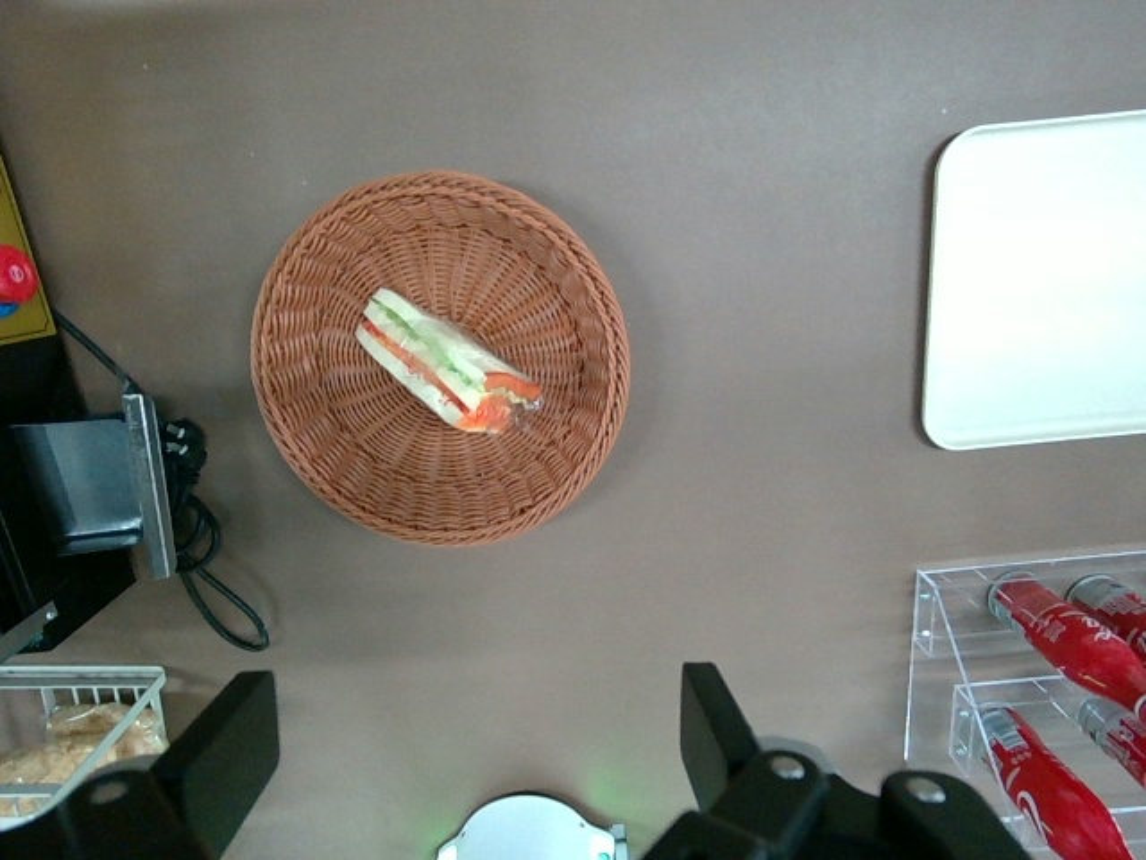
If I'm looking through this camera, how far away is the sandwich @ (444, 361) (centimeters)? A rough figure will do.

It's roughly 48 centimeters from the lens.

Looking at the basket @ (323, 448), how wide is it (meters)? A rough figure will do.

Best guess: 0.29 meters.

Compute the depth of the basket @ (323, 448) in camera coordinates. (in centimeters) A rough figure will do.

57 centimeters from the camera.

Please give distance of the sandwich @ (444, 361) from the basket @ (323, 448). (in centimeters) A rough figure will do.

They're about 16 centimeters apart.

